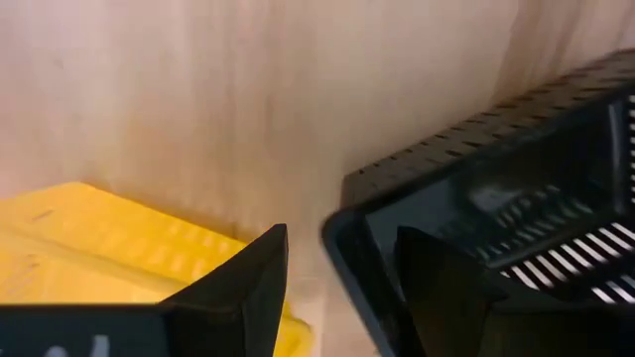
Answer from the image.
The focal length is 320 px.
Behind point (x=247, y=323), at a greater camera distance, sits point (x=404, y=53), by 7 centimetres.
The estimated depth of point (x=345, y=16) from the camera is 12 centimetres.
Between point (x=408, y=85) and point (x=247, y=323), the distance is 11 centimetres.
